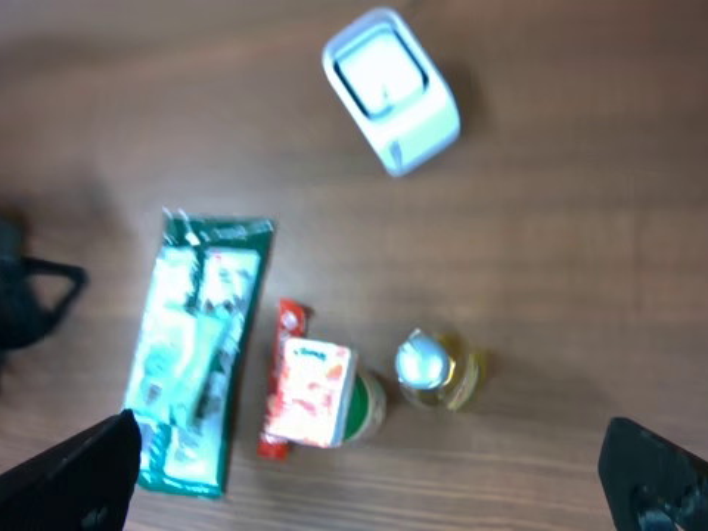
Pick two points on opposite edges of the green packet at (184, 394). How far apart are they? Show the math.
Real size ~ 29.2 cm
Edges: (166, 491), (217, 219)
Size in the image = sqrt((217 - 166)**2 + (491 - 219)**2) = 277 px
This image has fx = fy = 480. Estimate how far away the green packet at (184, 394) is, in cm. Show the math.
Depth = focal length * real size / size in the image = 480 * 29.2 / 277 = 50.6 cm
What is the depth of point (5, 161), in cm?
70.9
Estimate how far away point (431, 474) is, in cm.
41.5
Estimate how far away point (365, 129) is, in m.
0.462
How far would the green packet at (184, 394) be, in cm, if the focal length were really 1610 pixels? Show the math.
Depth = focal length * real size / size in the image = 1610 * 29.2 / 277 = 169.7 cm
